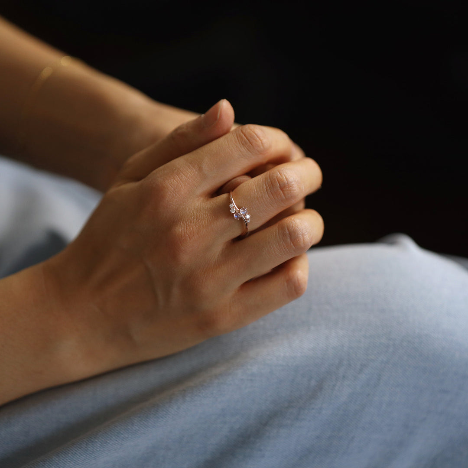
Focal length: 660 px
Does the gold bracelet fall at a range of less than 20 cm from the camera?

no

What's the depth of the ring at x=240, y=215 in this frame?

24.7 cm

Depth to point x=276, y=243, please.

24.6 cm

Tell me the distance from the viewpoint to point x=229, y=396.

25.0 cm

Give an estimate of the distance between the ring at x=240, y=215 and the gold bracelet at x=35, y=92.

16.1 cm

